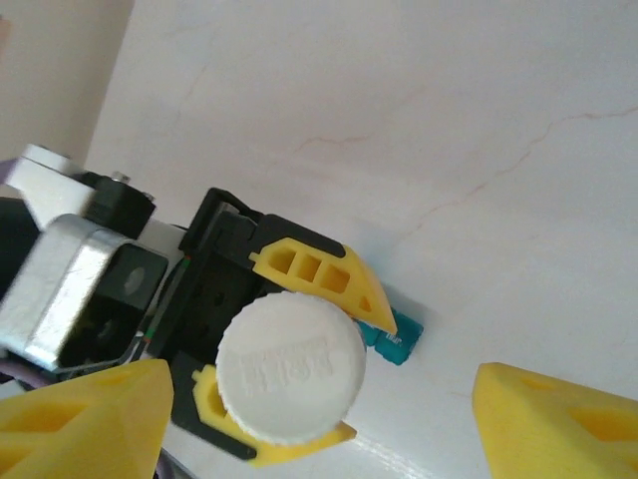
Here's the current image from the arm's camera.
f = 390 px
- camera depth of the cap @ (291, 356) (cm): 11
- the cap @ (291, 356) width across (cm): 4
